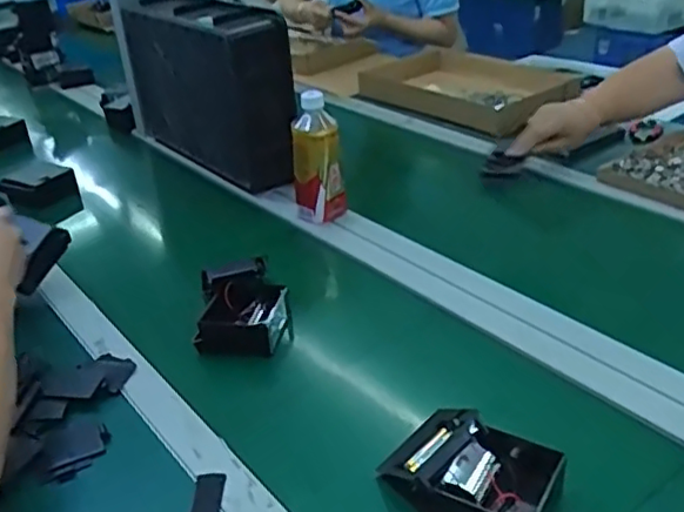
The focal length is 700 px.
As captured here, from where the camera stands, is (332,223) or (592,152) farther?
(592,152)

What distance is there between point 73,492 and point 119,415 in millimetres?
89

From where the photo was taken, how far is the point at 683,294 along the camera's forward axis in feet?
4.69

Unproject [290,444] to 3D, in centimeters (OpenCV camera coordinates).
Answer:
(-6.7, 24.9, 92.9)

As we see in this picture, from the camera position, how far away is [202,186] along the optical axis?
156.8cm

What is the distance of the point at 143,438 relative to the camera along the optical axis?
0.66 m

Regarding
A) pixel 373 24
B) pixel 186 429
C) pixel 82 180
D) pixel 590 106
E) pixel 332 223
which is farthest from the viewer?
pixel 373 24

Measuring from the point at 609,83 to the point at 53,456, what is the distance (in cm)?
101.0

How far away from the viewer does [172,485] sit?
0.61 metres

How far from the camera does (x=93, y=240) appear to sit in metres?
1.85

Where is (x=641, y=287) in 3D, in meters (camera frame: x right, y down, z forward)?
(0.641, 0.067, 1.508)

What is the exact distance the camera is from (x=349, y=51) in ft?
6.04

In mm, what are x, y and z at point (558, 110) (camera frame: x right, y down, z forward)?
(346, -231, 1122)

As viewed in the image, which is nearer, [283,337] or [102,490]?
[102,490]

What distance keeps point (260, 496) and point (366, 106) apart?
3.764 ft

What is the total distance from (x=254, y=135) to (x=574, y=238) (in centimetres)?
79.4

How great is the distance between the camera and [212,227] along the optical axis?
1.74 m

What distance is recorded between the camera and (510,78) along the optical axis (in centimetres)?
188.6

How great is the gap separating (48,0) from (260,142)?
1.51 m

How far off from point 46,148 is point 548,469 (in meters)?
1.73

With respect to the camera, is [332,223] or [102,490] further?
[332,223]

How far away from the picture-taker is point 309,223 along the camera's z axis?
3.447 ft

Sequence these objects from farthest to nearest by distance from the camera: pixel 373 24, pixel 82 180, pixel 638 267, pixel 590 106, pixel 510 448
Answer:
pixel 373 24 > pixel 82 180 > pixel 638 267 > pixel 590 106 > pixel 510 448
